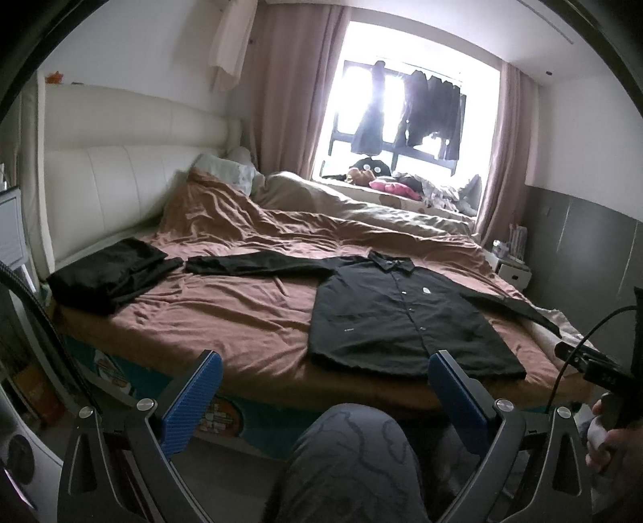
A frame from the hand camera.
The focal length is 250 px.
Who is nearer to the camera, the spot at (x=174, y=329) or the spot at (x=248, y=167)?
The spot at (x=174, y=329)
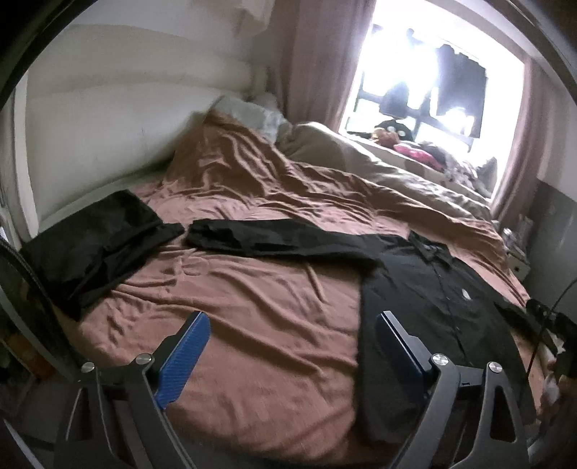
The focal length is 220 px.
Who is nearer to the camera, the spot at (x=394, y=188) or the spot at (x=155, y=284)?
The spot at (x=155, y=284)
